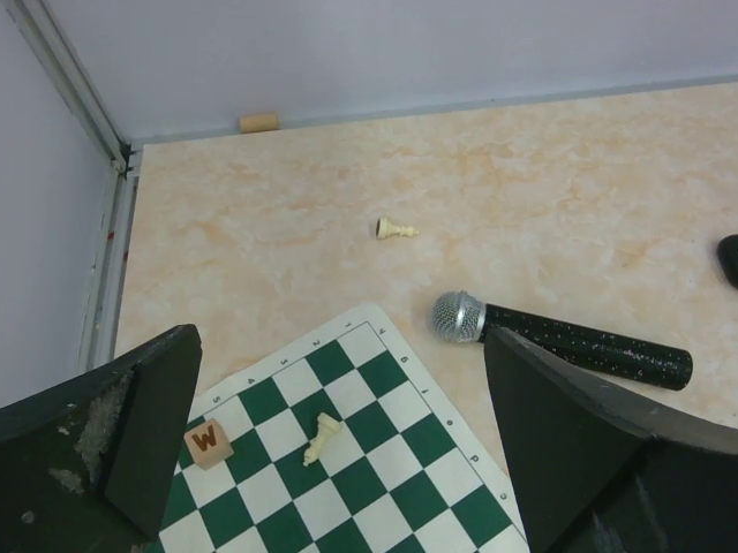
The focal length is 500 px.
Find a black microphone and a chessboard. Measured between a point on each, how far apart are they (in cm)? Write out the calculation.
Black microphone: pixel (596, 350), depth ≈ 45.2 cm
Chessboard: pixel (403, 490), depth ≈ 42.9 cm
Difference in the image plane ≈ 21.4 cm
Depth difference = 45.2 - 42.9 = 2.3 cm
Total distance = sqrt(difference in the image plane^2 + depth difference^2) = sqrt(21.4^2 + 2.3^2) = 21.5 cm
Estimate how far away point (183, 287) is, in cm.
54.9
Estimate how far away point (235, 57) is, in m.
0.61
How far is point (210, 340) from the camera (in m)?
0.52
